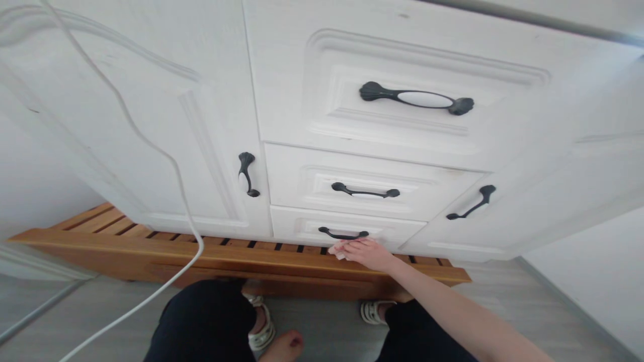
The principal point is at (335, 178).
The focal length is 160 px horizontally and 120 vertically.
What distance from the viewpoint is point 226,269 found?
1.672 feet

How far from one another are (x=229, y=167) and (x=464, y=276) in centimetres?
83.1

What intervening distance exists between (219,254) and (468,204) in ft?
2.380

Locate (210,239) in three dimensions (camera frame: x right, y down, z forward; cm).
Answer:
(-43.0, 27.7, 53.6)

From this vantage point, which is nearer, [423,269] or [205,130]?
[205,130]

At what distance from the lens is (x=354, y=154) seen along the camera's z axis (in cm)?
25.5

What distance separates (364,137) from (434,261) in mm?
698

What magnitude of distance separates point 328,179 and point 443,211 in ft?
0.972

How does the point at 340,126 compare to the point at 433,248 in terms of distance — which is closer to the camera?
the point at 340,126

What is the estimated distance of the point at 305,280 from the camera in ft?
1.853

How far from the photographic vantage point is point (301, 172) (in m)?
0.291

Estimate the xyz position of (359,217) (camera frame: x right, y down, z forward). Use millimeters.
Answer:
(60, 131, 395)

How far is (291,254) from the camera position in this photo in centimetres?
53.0

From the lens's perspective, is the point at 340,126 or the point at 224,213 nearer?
the point at 340,126

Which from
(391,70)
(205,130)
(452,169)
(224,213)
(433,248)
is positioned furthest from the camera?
(433,248)

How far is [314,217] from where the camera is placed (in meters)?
0.403

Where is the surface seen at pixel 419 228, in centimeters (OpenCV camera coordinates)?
(22.9, 18.3, 42.6)

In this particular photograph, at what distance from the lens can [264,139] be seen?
0.243 metres

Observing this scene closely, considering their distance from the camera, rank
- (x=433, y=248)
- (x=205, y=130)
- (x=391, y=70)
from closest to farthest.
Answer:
1. (x=391, y=70)
2. (x=205, y=130)
3. (x=433, y=248)

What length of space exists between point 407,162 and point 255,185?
304 mm

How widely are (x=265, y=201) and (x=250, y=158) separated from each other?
0.150m

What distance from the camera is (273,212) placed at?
393mm

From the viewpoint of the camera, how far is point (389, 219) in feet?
1.311
